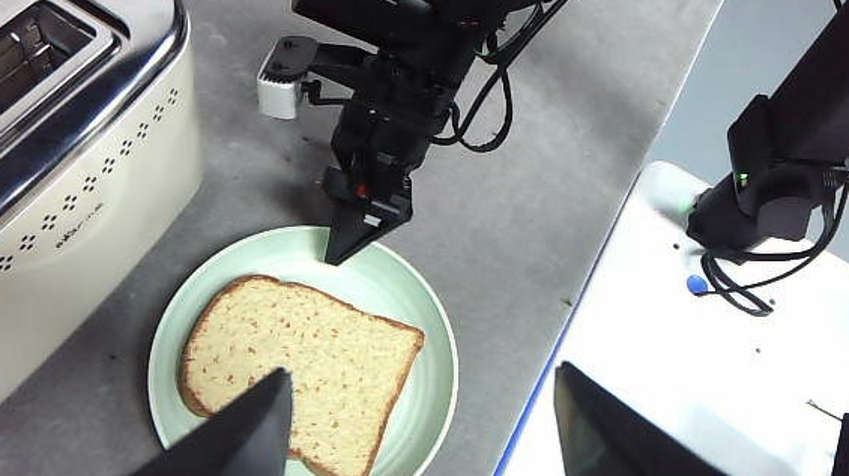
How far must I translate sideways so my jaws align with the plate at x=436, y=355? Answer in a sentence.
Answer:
The side offset from the fingertips to the plate at x=436, y=355 works out to 0.3 inches to the right.
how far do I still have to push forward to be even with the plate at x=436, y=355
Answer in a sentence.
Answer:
Along where the gripper points, the separation between its tips and the plate at x=436, y=355 is 12.2 inches.
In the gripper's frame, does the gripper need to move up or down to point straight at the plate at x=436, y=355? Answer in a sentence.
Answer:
In gripper coordinates, the vertical direction toward the plate at x=436, y=355 is down.
